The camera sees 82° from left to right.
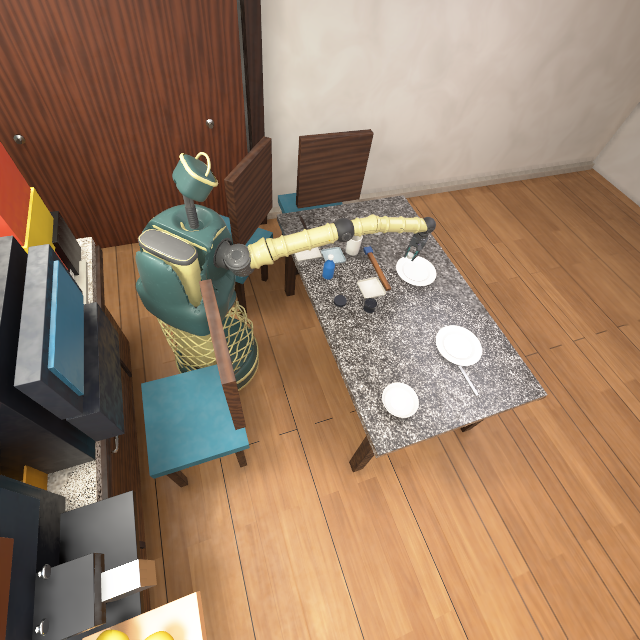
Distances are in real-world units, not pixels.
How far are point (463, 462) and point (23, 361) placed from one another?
7.985ft

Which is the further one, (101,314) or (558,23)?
(558,23)

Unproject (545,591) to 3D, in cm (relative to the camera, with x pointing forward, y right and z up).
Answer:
(206.7, 128.1, -154.2)

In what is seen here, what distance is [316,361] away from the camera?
2.76 metres

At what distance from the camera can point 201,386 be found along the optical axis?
79.34 inches

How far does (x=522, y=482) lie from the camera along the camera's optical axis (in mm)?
2398

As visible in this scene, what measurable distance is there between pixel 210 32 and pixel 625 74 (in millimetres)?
4172

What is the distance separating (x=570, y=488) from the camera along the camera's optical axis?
240.5 centimetres

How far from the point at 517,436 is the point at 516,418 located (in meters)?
0.14

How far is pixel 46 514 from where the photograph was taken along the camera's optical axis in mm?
1162

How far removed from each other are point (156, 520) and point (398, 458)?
4.950 ft

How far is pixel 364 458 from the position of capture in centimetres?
204.1

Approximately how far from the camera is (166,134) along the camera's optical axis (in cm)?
261.2

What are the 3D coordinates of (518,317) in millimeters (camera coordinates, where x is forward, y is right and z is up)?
(3197, 1744, 22)

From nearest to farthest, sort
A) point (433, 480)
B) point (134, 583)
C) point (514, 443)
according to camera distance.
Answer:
point (134, 583) < point (433, 480) < point (514, 443)

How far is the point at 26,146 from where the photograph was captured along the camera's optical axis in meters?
2.38

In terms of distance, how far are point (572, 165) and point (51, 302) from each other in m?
5.64

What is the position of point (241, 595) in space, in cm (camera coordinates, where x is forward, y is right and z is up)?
(192.7, -41.6, -145.9)

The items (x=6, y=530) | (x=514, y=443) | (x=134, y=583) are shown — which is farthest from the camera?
(x=514, y=443)

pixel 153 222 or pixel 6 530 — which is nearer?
pixel 6 530

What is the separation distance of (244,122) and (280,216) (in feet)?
2.79

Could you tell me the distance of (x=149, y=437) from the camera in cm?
183.7
